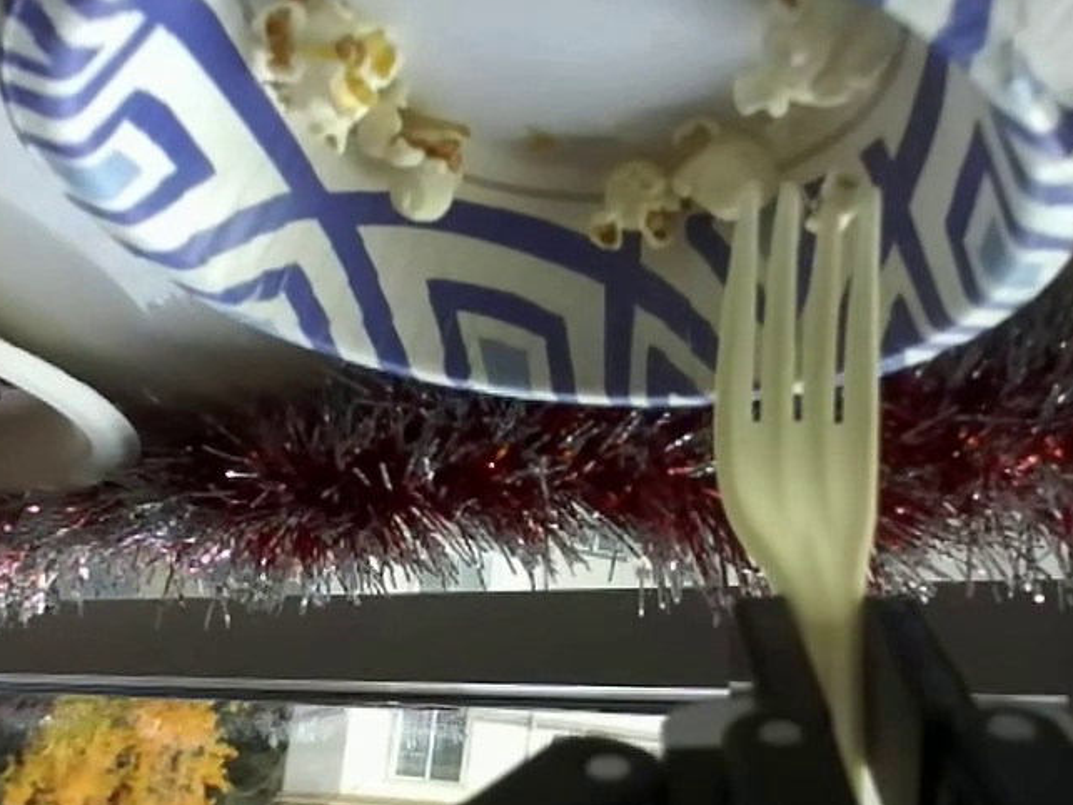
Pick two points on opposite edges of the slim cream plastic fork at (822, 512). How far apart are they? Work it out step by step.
True size ≈ 2.0 cm
Edges: (726, 514), (876, 511)
Size in pixels = √((876 − 726)² + (514 − 511)²) = 150 px
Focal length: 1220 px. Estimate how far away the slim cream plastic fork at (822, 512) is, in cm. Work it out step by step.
Distance from the camera = focal length × true size ÷ size in pixels = 1220 × 2.0 ÷ 150 = 16.3 cm
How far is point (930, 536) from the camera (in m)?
0.288
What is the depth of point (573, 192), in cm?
22.8
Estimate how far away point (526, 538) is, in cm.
34.2
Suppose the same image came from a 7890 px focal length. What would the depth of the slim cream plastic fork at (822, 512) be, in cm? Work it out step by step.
Distance from the camera = focal length × true size ÷ size in pixels = 7890 × 2.0 ÷ 150 = 105.2 cm
